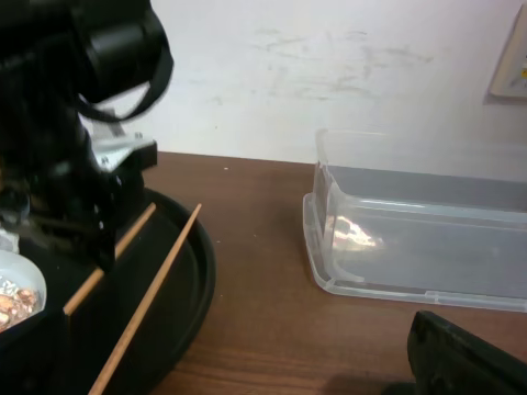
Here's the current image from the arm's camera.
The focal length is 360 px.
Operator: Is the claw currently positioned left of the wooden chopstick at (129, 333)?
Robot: No.
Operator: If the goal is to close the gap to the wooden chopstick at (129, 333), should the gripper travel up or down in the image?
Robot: Down.
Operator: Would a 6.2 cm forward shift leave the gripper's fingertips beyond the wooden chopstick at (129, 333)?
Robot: No.
